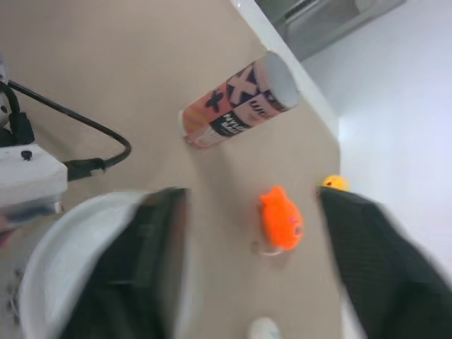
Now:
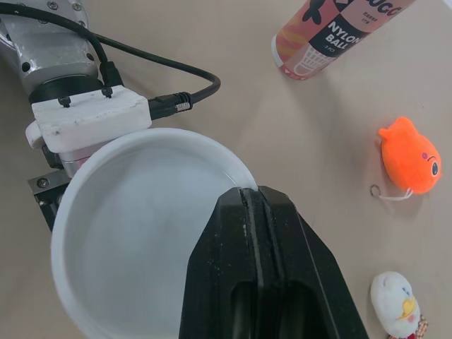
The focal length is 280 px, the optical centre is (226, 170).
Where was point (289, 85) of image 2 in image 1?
[191, 152]
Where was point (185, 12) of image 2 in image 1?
[105, 78]
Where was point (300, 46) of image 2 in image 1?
[202, 125]
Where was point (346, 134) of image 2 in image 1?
[234, 198]
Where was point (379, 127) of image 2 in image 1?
[260, 194]
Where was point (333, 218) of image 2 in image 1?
[219, 271]
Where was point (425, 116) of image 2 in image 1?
[294, 187]
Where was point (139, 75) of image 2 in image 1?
[51, 128]
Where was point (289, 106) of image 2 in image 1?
[189, 170]
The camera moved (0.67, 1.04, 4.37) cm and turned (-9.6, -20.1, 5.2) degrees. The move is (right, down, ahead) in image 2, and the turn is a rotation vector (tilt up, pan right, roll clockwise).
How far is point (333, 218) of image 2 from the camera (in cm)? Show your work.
Same point in image 1: (219, 271)
Lens distortion: small
Corrected for the turn = (219, 271) rotated by (9.6, 20.1, -5.2) degrees = (326, 220)
Parallax in x = 326 − 333 = -7 px, too small to triangulate
Depth ≈ 31.7 cm
